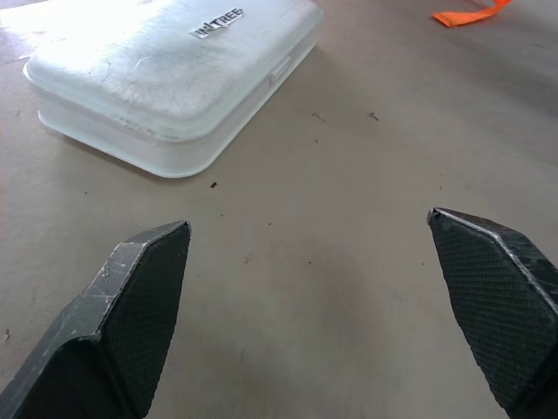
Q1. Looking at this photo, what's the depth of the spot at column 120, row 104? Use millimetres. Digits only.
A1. 131

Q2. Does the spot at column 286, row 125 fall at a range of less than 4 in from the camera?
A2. no

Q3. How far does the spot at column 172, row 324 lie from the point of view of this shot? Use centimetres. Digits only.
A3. 8.6

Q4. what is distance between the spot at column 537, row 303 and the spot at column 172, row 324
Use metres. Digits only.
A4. 0.078

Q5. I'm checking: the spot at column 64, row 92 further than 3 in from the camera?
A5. yes

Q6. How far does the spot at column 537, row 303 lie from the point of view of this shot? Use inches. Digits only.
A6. 2.4

